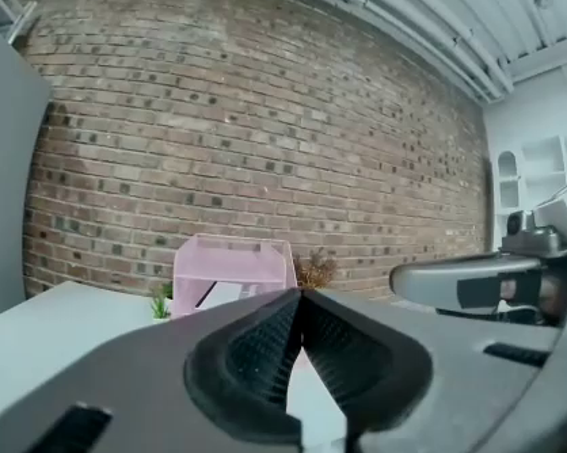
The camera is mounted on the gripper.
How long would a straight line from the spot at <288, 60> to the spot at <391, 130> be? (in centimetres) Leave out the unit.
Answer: 70.8
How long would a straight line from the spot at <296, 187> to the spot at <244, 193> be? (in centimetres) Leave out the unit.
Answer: 22.3
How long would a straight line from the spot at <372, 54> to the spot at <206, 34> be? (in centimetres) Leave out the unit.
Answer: 100.3
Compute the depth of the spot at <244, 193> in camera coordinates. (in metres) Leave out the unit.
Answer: 0.800
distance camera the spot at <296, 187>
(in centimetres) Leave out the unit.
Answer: 86.5
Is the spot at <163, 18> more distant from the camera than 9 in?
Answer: yes
